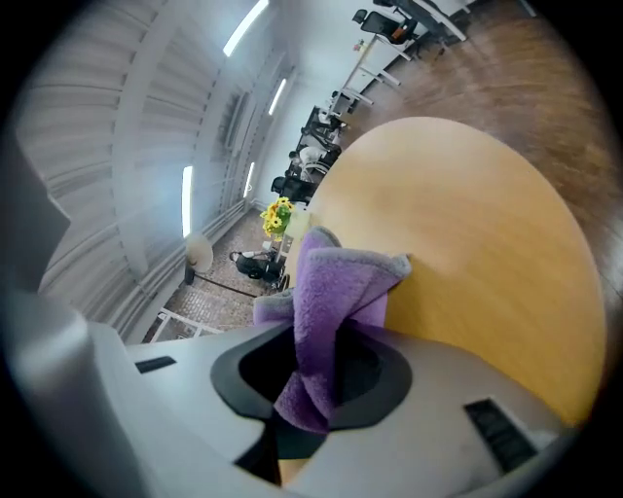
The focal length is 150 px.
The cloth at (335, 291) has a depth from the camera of 7.7 centimetres.
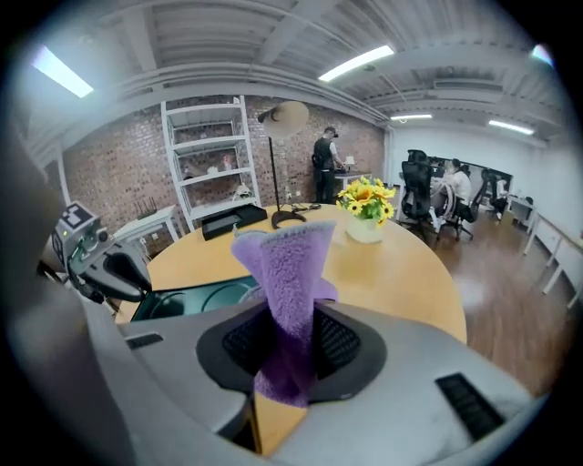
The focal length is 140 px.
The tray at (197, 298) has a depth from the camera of 17.7 centimetres.
